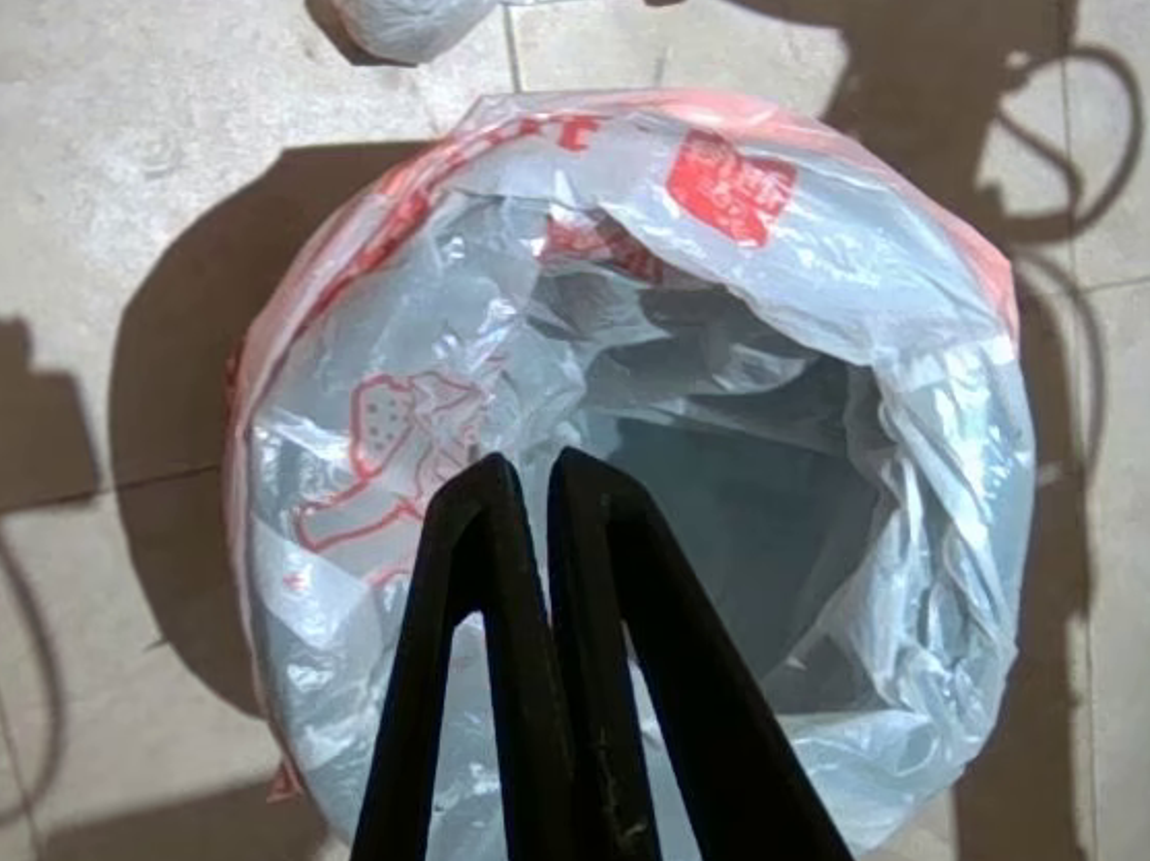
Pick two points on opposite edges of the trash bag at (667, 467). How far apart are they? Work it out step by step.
Real span ≈ 24.7 cm
Endpoints: (228, 452), (1033, 481)
Apparent span = √((1033 − 228)² + (481 − 452)²) = 806 px
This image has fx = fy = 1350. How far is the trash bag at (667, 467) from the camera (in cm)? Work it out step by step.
Depth = focal length × real span ÷ apparent span = 1350 × 24.7 ÷ 806 = 41.4 cm
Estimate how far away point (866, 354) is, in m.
0.408
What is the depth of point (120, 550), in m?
0.670
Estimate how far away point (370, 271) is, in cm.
38.0
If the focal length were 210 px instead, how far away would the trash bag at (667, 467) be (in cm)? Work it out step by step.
Depth = focal length × real span ÷ apparent span = 210 × 24.7 ÷ 806 = 6.4 cm
